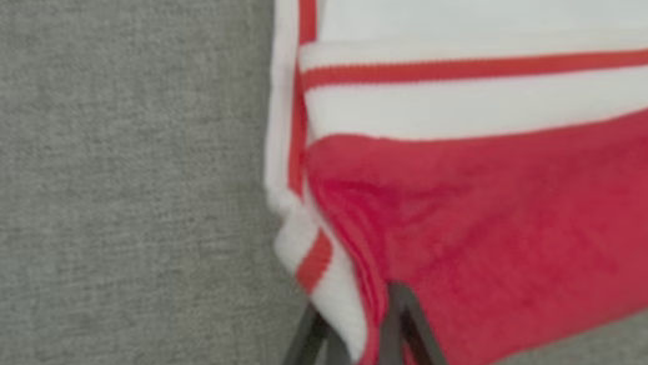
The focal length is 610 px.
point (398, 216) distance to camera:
123 millimeters
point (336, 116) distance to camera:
128 millimeters
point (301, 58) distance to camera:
133 millimeters
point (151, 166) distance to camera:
131 millimeters
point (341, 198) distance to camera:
121 millimeters
